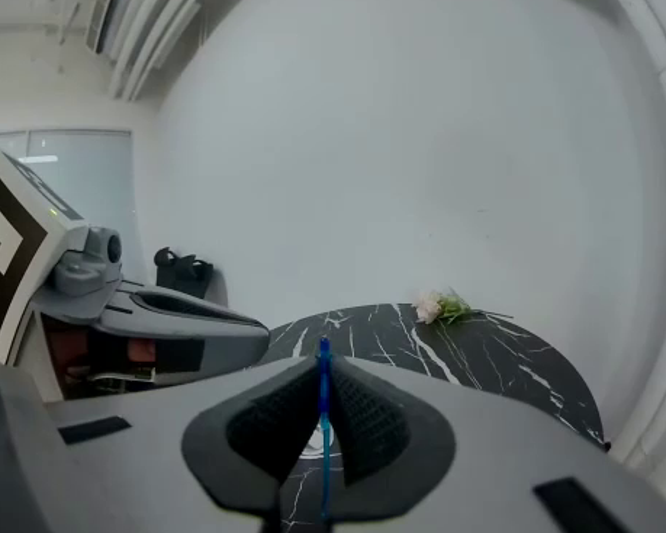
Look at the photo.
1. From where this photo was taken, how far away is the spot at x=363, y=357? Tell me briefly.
Estimated at 50.2 centimetres.
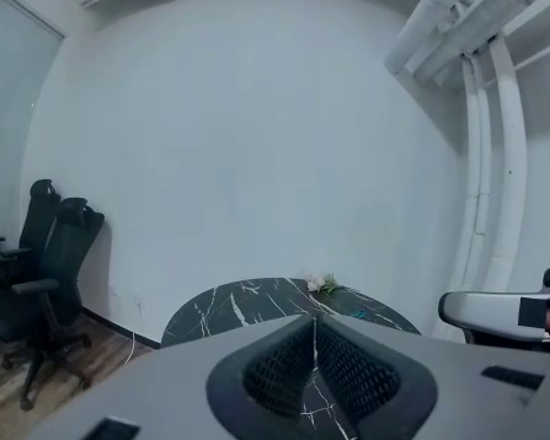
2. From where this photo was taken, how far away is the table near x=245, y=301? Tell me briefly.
Estimated at 67.7 centimetres.
